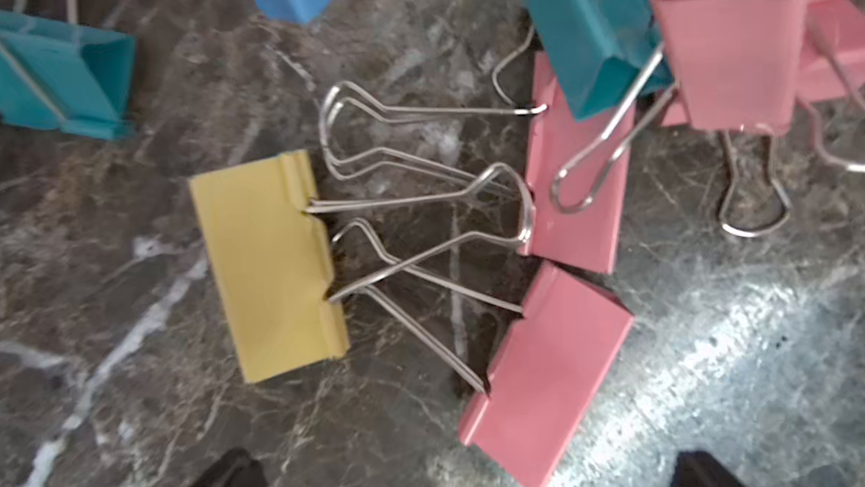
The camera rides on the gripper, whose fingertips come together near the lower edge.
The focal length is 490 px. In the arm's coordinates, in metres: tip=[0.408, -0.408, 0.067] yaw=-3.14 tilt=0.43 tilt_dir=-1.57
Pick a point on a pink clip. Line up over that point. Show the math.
Pink clip: at (547, 374)
Going straight down, the gripper lands at: (466, 389)
Gap right in the picture ≈ 0.021 m
Gap up in the picture ≈ 0.006 m
Picture right, in the arm's axes = (cos(yaw), sin(yaw)) = (cos(-3.14), sin(-3.14)) = (-1.000, -0.002)
Picture up, in the arm's axes = (-sin(yaw), cos(yaw)) = (0.002, -1.000)
Move = gap right × picture right + gap up × picture up = 0.021 × (-1.000, -0.002) + 0.006 × (0.002, -1.000) = (-0.021, -0.006) m
New position = tip + move = (0.408, -0.408) + (-0.021, -0.006) = (0.387, -0.414) m
Length of the move = √((-0.021)² + (-0.006)²) = 0.022 m
Lined up before moving (within 0.02 m)? 0.022 ≥ 0.02, so no
